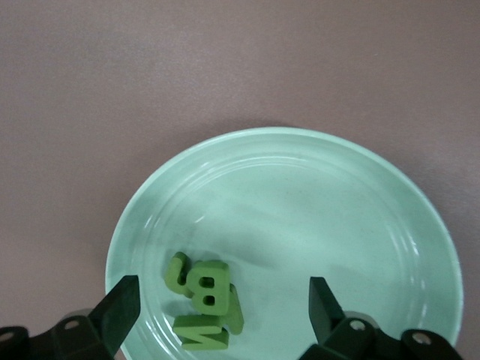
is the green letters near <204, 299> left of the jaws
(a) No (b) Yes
(b) Yes
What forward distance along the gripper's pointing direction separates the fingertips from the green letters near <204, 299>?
0.013 m
